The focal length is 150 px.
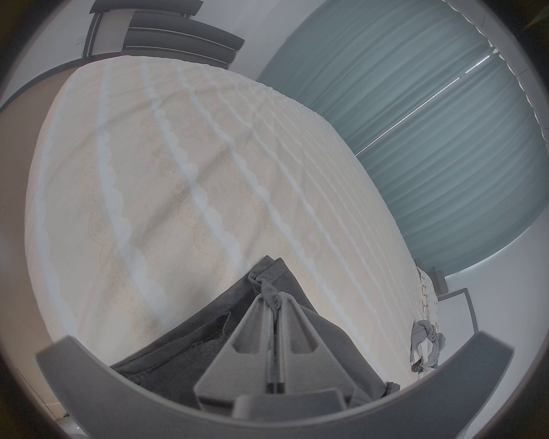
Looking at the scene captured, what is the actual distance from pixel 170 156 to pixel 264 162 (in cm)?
13.6

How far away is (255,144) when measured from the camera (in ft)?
0.767

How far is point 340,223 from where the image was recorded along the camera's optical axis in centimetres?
29.4

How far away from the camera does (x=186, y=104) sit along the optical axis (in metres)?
0.175

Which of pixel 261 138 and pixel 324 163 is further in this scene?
pixel 324 163

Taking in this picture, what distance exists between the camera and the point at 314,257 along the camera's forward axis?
0.660ft

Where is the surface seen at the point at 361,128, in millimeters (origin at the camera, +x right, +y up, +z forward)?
(847, 887, 1169)

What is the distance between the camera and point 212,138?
177 millimetres

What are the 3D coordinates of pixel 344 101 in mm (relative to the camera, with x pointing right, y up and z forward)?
(704, 1180, 1156)

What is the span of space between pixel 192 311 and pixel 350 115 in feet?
5.733

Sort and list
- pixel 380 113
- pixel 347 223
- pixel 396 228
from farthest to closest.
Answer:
1. pixel 380 113
2. pixel 396 228
3. pixel 347 223

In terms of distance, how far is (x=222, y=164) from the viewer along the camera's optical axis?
0.171 meters

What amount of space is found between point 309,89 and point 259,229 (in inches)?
74.17

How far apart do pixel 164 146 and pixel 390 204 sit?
1.709 metres

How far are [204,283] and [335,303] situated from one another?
0.179m

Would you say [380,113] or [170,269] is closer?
[170,269]

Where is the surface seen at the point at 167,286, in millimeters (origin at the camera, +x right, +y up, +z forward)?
(-79, -49, 90)

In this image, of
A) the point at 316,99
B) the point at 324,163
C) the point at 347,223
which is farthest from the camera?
the point at 316,99

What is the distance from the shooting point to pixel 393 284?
0.380 meters

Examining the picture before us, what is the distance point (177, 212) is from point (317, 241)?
0.618ft

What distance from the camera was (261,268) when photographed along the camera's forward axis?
0.142m

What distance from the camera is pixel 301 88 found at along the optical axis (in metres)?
1.336

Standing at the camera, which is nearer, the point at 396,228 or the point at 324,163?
the point at 324,163
